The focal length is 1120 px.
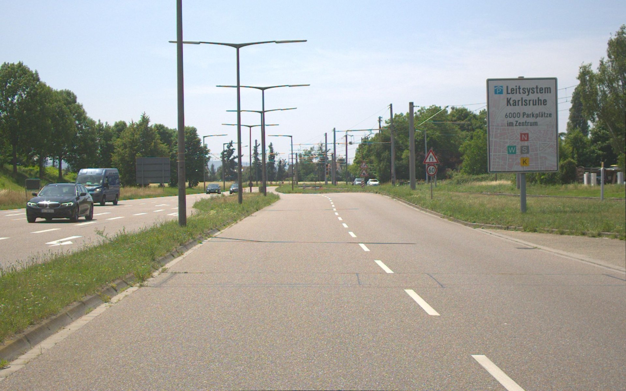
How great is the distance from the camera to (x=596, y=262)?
71.7ft

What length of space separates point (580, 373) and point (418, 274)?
9670 millimetres

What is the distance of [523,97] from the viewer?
3815 cm

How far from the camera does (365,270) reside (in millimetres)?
19369

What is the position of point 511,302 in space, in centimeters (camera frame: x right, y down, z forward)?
(260, 142, 1445)

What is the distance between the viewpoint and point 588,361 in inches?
383

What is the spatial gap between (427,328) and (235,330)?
2024 millimetres

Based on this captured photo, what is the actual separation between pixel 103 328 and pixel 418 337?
3.25 metres

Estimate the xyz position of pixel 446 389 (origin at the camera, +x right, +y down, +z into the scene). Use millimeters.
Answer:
(1015, 1473, 8343)

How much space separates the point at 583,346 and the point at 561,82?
2859 cm

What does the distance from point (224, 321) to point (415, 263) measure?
938 cm

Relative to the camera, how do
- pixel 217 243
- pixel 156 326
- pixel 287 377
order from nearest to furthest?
pixel 287 377
pixel 156 326
pixel 217 243

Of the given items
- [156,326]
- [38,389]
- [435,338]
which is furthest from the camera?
[156,326]

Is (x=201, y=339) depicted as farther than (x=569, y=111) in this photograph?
No

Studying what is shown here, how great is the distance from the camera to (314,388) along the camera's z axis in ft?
27.2

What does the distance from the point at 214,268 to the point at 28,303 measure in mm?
7960

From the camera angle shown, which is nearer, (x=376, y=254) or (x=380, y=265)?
(x=380, y=265)

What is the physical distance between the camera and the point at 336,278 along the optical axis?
17.8 m

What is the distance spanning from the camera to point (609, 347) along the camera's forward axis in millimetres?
10439

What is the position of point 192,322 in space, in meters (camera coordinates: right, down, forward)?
(-1.29, 1.42, 12.21)

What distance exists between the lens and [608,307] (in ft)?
45.8

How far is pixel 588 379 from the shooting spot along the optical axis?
872 cm

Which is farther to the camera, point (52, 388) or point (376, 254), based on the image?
point (376, 254)
